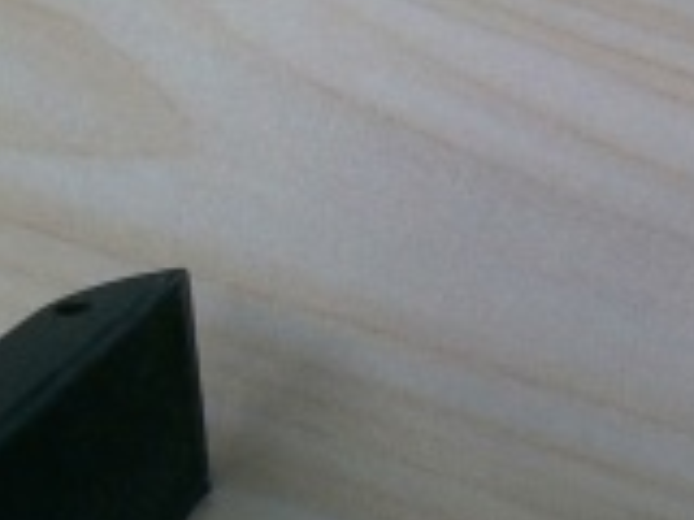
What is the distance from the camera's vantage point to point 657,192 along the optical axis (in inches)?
4.17

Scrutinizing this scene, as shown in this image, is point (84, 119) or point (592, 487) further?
point (84, 119)

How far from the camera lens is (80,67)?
5.10 inches

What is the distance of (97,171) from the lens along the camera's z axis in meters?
0.122

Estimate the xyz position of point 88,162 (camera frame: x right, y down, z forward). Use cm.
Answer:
(-3.0, -1.2, 12.3)

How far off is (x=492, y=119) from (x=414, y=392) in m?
0.035

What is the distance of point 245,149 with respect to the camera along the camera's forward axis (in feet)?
0.392

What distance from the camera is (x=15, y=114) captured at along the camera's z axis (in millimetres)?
128

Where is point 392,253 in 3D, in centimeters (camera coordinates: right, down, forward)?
(0.6, -0.1, 10.9)

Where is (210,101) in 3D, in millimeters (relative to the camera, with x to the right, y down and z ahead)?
(-16, -20, 123)

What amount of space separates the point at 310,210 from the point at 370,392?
0.94 inches

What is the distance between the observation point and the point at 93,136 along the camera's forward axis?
125 mm

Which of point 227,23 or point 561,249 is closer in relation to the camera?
point 561,249

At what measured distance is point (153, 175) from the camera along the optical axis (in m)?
0.120

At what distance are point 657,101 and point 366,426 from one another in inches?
2.05

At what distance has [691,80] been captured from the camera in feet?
0.365

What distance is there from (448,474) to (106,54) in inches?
2.79

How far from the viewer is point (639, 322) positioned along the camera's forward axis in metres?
0.100

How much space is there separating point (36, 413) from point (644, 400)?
5.9 centimetres

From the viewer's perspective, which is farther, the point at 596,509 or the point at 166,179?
the point at 166,179

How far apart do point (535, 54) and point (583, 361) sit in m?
0.042
